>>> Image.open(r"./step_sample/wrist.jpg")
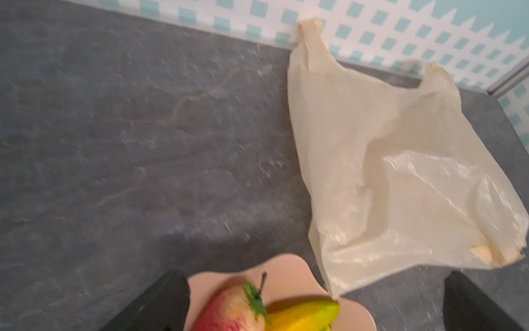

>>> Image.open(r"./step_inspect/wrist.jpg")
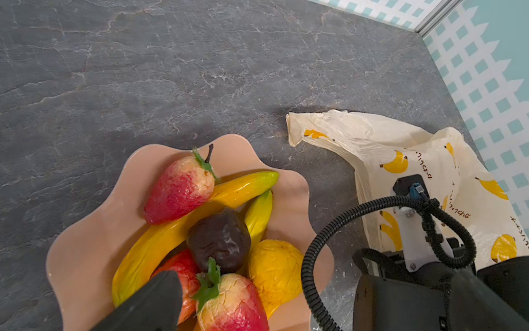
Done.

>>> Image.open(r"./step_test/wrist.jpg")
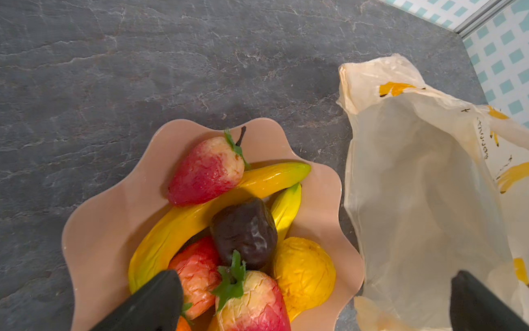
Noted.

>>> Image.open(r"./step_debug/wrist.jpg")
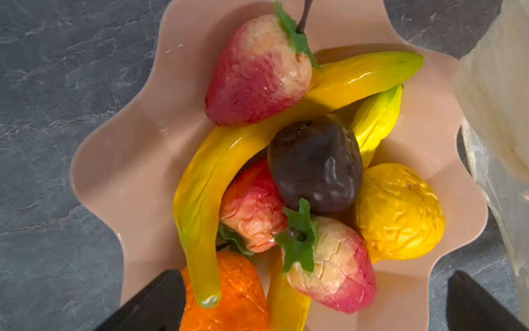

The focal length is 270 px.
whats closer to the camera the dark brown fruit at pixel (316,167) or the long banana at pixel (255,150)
the dark brown fruit
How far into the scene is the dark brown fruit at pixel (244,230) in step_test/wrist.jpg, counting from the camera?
roughly 24.4 centimetres
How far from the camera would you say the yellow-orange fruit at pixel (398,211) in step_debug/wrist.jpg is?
roughly 15.9 centimetres
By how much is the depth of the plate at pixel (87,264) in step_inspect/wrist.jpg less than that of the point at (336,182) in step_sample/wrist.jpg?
4.9 centimetres
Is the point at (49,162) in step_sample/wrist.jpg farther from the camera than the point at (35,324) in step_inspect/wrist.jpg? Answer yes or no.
yes
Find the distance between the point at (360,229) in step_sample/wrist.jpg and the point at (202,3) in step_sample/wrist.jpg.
roughly 43.8 centimetres
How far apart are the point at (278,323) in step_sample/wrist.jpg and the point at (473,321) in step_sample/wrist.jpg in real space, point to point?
roughly 23.2 centimetres
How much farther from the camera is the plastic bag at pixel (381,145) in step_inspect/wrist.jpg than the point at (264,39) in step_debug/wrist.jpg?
28.6 centimetres
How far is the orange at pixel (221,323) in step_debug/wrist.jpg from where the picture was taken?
roughly 16.1 centimetres
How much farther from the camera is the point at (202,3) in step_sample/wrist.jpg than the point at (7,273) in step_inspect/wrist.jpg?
19.1 centimetres
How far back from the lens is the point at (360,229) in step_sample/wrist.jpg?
roughly 30.6 centimetres
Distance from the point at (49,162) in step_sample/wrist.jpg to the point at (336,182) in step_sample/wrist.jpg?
roughly 31.6 centimetres
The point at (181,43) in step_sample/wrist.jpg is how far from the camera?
roughly 45.9 centimetres
